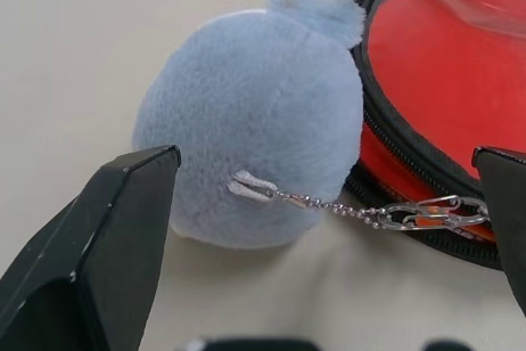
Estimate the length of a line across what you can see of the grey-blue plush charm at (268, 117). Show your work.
Real size ≈ 6.5 cm
Edges: (152, 85), (358, 142)
Size in pixels = √((358 - 152)² + (142 - 85)²) = 214 px
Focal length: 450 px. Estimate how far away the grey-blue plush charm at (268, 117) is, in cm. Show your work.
Distance = focal length × real size / size in pixels = 450 × 6.5 / 214 = 13.7 cm
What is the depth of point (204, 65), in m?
0.131
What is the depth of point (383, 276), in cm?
16.6
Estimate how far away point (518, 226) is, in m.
0.085
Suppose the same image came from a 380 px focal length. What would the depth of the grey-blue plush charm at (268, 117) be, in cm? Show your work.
Distance = focal length × real size / size in pixels = 380 × 6.5 / 214 = 11.5 cm
